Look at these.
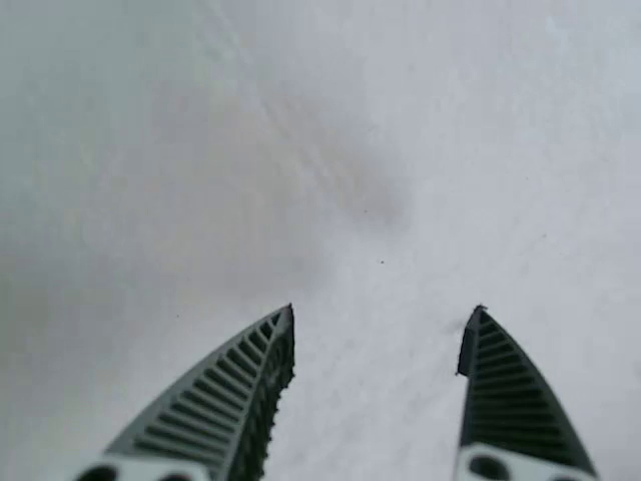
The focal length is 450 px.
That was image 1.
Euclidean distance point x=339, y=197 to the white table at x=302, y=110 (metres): 0.030
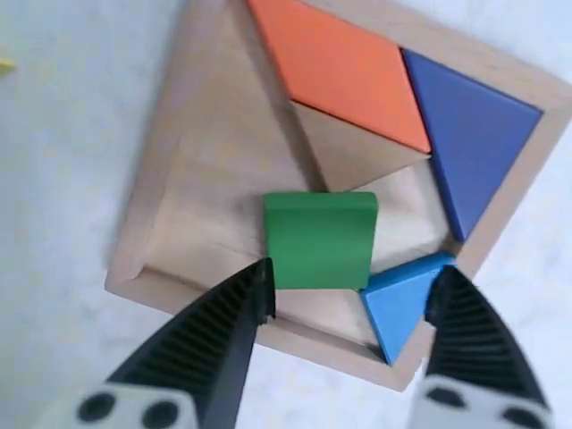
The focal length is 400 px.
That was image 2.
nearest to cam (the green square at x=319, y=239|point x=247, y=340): point x=247, y=340
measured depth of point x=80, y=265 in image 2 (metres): 0.150
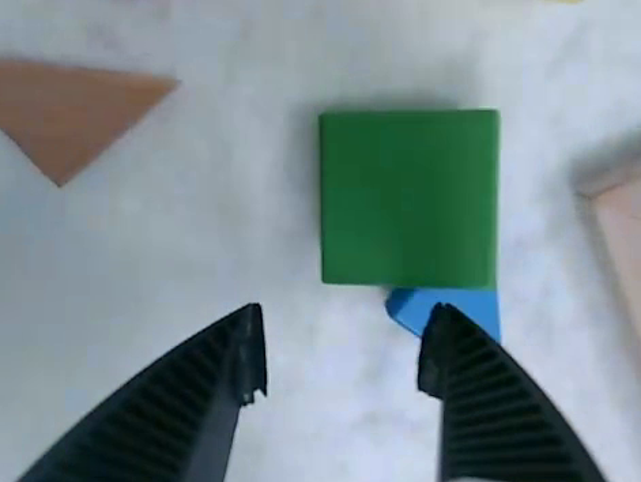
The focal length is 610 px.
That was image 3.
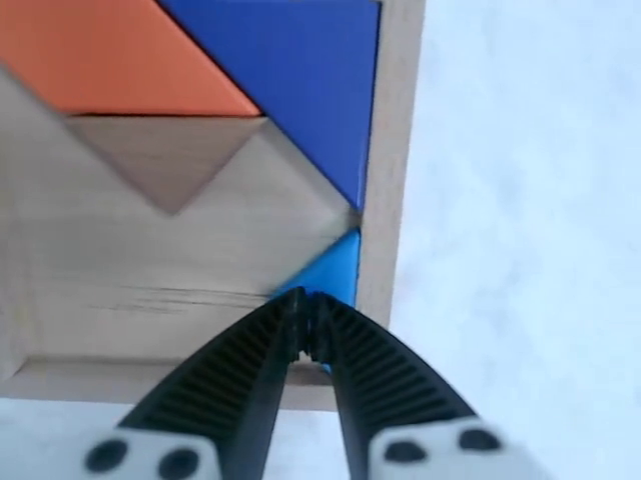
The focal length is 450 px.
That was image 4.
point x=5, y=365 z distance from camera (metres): 0.141
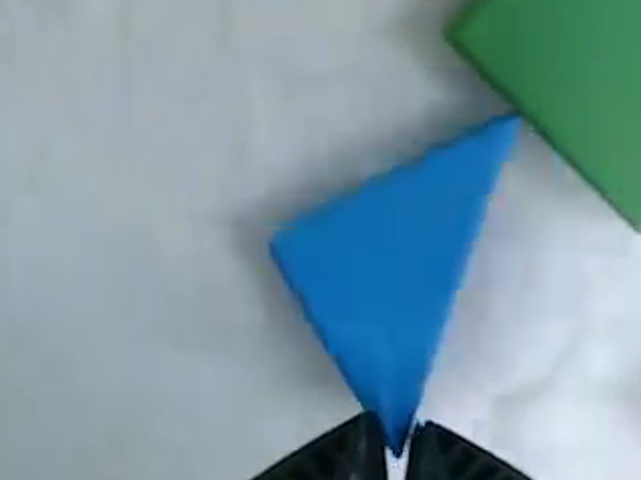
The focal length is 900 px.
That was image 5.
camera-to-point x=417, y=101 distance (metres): 0.118
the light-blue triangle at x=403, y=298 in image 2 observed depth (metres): 0.149
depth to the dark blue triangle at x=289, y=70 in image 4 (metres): 0.103
